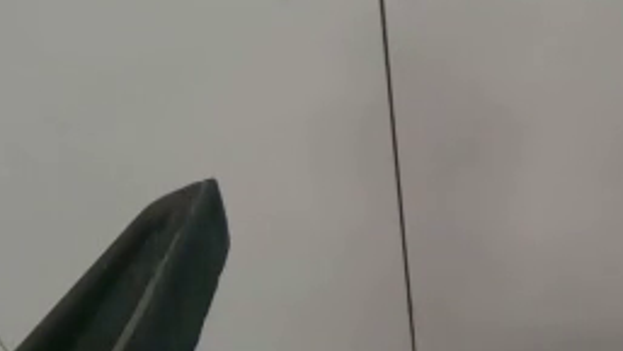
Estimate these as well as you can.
**closest to cam between the spot at pixel (x=607, y=320) and the spot at pixel (x=522, y=105)?**
The spot at pixel (x=522, y=105).

**The spot at pixel (x=110, y=88) to the spot at pixel (x=372, y=83), how far?**
7.4 inches.

**How far into the scene is the spot at pixel (x=110, y=88), counting from the camera?**
24.0 inches.

**What's the distance between the spot at pixel (x=522, y=105) and the spot at pixel (x=432, y=211)?**
4.8 inches.

**depth of the spot at pixel (x=309, y=160)**
24.5 inches.

